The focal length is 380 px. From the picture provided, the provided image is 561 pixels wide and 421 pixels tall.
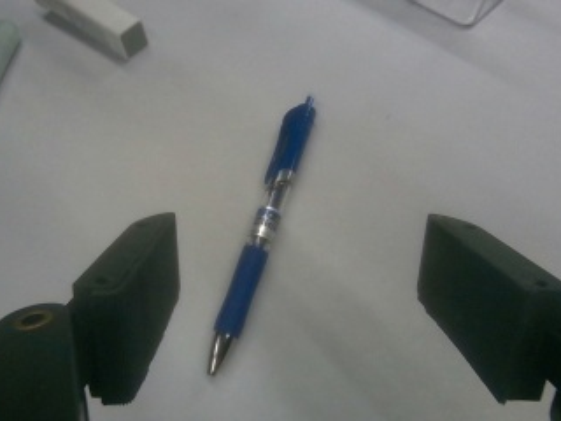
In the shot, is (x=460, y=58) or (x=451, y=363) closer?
(x=451, y=363)

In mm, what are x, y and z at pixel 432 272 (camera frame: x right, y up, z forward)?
(38, -16, 96)

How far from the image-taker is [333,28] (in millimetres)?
246

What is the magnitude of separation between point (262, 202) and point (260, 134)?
4.4cm

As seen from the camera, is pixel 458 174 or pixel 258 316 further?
pixel 458 174

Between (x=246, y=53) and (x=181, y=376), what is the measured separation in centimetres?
18.6

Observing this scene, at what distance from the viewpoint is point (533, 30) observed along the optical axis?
0.798 feet

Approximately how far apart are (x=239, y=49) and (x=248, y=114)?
5.4 centimetres

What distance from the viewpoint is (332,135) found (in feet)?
0.675

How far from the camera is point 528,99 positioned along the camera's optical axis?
217 mm

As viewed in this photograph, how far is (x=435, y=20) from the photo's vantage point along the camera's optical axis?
249 mm

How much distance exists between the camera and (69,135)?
0.208m

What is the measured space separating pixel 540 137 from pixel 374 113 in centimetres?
8.6

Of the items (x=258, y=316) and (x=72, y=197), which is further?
(x=72, y=197)

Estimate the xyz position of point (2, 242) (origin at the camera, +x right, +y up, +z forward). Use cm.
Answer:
(-13.4, -1.6, 17.7)

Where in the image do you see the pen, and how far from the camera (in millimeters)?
(265, 234), 171 millimeters

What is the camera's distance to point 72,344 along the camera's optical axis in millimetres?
56

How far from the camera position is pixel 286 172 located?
18.6 cm
